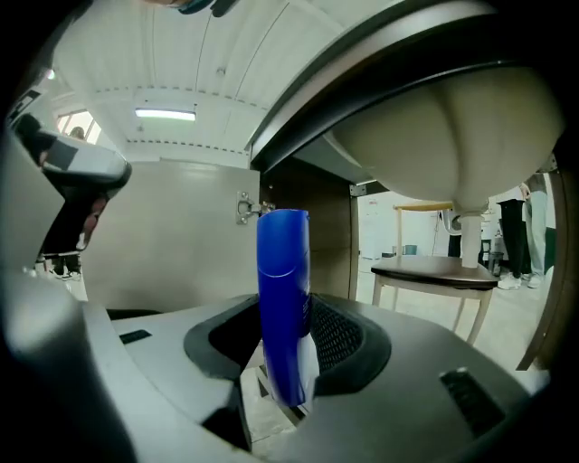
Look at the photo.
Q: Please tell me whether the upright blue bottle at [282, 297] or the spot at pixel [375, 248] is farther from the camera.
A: spot at pixel [375, 248]
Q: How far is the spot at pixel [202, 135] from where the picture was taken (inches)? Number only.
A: 101.5
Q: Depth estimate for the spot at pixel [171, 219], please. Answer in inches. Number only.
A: 7.2
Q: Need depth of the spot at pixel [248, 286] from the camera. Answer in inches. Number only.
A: 9.4
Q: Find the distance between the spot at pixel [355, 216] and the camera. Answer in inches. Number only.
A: 21.0
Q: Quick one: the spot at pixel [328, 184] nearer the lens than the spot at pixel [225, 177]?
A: no
